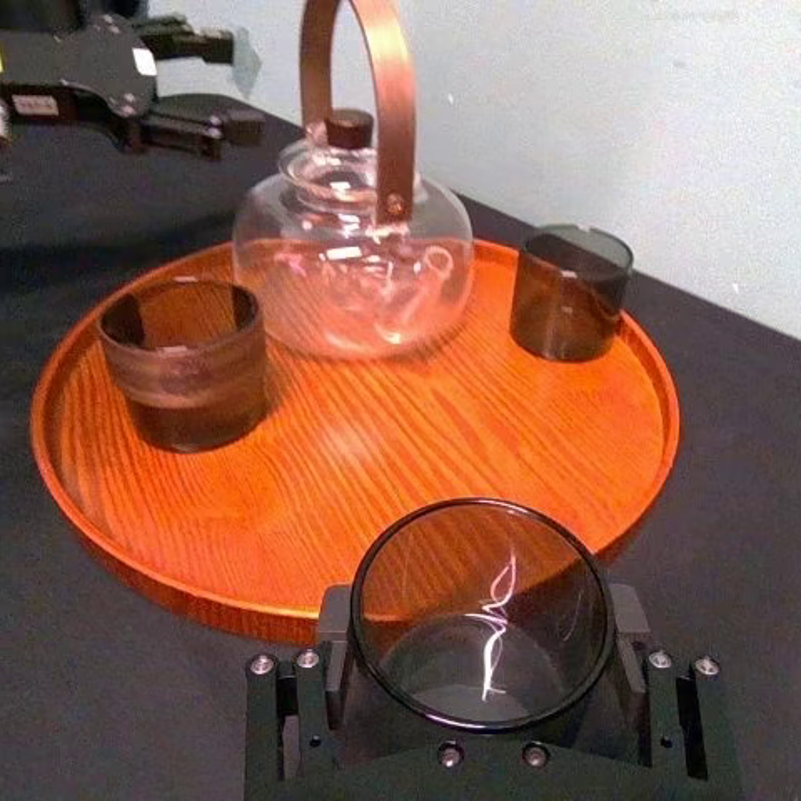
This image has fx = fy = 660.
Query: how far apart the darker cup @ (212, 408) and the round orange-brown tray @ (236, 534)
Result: About 5.9 centimeters.
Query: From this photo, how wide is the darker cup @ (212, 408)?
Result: Approximately 6.4 centimeters.
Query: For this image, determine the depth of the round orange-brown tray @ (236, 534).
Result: It's roughly 27.3 centimeters from the lens.
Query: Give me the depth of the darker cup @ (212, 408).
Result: It's 29.3 centimeters away.
